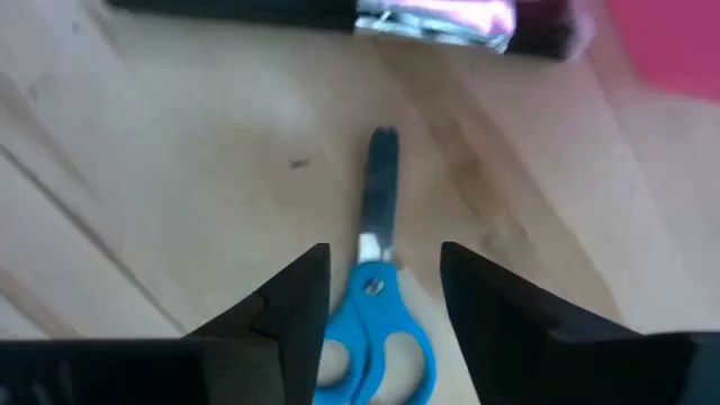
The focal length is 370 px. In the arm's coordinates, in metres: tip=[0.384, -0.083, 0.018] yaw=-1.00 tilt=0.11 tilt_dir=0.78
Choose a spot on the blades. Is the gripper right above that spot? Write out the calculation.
Blades: pixel (383, 179)
Spot straight below the gripper: (389, 235)
Gap right in the image: about -0.002 m
Gap up in the image: about 0.020 m
Image right, in the arm's axes = (cos(yaw), sin(yaw)) = (cos(-1.00), sin(-1.00)) = (0.540, -0.841)
Image up, in the arm's axes = (-sin(yaw), cos(yaw)) = (0.841, 0.540)
Move = gap right * image right + gap up * image up = -0.002 * (0.540, -0.841) + 0.020 * (0.841, 0.540) = (0.016, 0.012) m
Goal = tip + move = (0.384, -0.083) + (0.016, 0.012) = (0.400, -0.071) m
Length of the move = sqrt(0.016^2 + 0.012^2) = 0.02000 m
Lined up (within 0.02 m)? 0.02000 >= 0.02, so no
